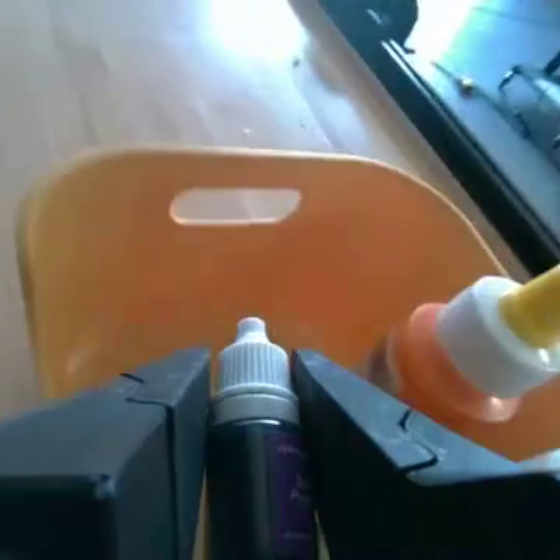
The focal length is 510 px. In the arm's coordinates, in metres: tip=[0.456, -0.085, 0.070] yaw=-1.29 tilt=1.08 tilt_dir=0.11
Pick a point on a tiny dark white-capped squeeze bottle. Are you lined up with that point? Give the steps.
Tiny dark white-capped squeeze bottle: at (249, 408)
Going straight down, the gripper lands at: (256, 367)
Gap right in the image ≈ -0.008 m
Gap up in the image ≈ -0.016 m
Image right, in the arm's axes = (cos(yaw), sin(yaw)) = (cos(-1.29), sin(-1.29)) = (0.277, -0.961)
Image up, in the arm's axes = (-sin(yaw), cos(yaw)) = (0.961, 0.277)
Move = gap right × image right + gap up × image up = -0.008 × (0.277, -0.961) + (-0.016) × (0.961, 0.277) = (-0.018, 0.003) m
Target = tip + move = (0.456, -0.085) + (-0.018, 0.003) = (0.438, -0.082) m
Length of the move = √((-0.018)² + 0.003²) = 0.018 m
Lined up (within 0.02 m)? 0.018 < 0.02, so yes
